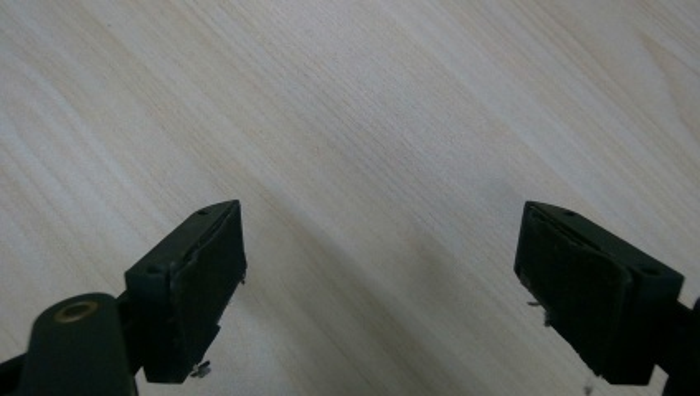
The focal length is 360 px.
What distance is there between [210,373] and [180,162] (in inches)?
2.93

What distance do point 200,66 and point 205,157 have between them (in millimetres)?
36

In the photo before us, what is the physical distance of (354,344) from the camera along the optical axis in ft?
0.408

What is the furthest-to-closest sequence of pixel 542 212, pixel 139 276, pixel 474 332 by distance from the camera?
pixel 474 332 → pixel 542 212 → pixel 139 276

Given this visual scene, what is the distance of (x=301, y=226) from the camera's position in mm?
129

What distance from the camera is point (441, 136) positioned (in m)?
0.136

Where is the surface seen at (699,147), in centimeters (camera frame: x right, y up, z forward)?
(13.8, 2.0, 14.1)

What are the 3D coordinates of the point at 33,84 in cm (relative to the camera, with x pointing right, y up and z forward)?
(-11.6, 4.2, 13.2)

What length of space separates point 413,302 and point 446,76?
0.087 meters

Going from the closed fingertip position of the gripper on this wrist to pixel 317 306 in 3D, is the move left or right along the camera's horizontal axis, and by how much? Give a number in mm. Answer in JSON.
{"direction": "left", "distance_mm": 20}

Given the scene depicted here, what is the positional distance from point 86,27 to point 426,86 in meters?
0.132

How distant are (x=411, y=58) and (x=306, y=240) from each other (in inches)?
3.20

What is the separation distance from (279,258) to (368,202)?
3.8 cm

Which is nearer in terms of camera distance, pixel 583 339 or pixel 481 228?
pixel 583 339

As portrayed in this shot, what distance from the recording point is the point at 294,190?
131 mm

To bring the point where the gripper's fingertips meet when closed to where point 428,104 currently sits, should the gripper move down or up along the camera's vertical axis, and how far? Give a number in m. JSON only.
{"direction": "up", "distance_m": 0.042}

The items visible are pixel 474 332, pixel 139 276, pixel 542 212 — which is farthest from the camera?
pixel 474 332

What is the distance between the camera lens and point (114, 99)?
13.2cm

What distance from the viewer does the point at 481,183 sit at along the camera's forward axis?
0.442 feet

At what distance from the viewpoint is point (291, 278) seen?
126 millimetres

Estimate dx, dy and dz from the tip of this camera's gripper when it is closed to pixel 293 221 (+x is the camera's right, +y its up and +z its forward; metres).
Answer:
(-0.029, -0.002, 0.017)

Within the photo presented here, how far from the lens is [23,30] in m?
0.134

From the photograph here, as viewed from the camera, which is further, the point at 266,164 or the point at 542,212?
the point at 266,164

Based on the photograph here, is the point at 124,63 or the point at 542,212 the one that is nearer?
the point at 542,212

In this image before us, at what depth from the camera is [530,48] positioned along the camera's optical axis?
0.470 ft

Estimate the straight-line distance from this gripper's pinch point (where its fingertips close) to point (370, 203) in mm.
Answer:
20

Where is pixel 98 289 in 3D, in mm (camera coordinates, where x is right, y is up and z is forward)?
(-86, -32, 123)
